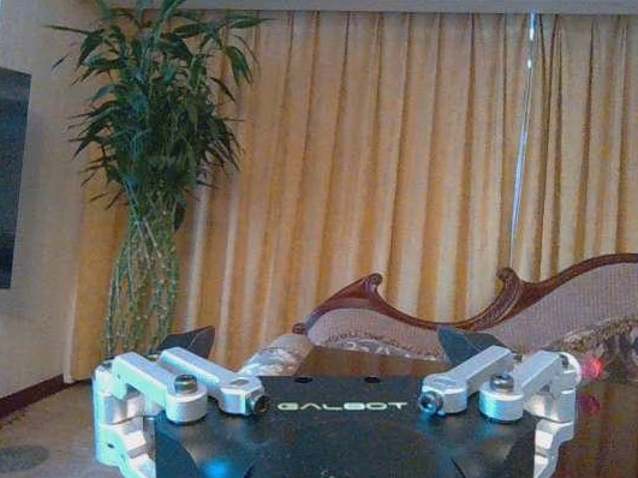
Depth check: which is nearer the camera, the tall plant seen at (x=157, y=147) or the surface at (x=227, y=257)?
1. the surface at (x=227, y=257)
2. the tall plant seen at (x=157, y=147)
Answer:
2. the tall plant seen at (x=157, y=147)
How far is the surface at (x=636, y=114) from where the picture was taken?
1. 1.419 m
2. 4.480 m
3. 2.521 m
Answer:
3. 2.521 m
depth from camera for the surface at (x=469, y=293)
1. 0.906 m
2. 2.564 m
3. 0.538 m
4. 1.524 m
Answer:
2. 2.564 m
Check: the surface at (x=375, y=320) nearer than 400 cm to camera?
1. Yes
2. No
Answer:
1. Yes
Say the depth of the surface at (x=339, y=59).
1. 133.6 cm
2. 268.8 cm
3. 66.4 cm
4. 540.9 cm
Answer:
2. 268.8 cm
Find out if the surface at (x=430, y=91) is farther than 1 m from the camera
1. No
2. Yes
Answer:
2. Yes
